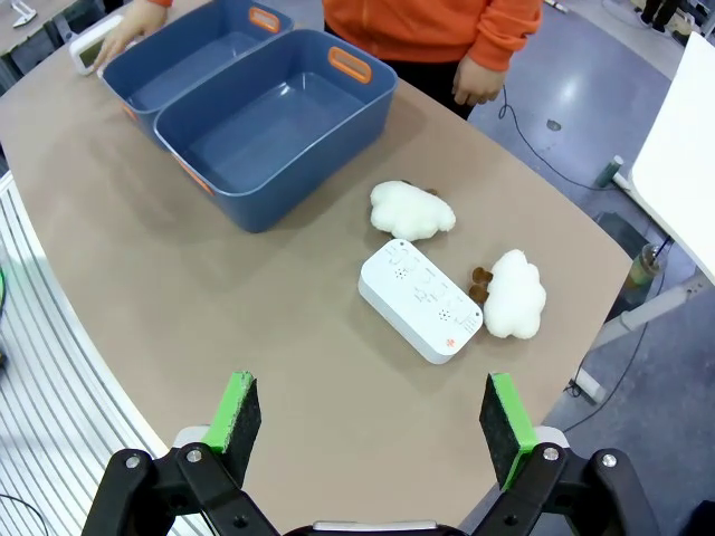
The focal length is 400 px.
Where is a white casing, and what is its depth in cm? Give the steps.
Location: (430, 312)
Opposite edges: (373, 255), (464, 344)
Size in the image = sqrt((464 - 373)^2 + (344 - 255)^2) = 127 px
True size: about 13.3 cm
Depth = focal length * true size / size in the image = 400 * 13.3 / 127 = 41.9 cm
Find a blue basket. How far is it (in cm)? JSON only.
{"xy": [276, 122], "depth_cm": 55.3}
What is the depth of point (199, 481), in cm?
7.9
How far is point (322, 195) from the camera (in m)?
0.513
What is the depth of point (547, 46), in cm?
205.4
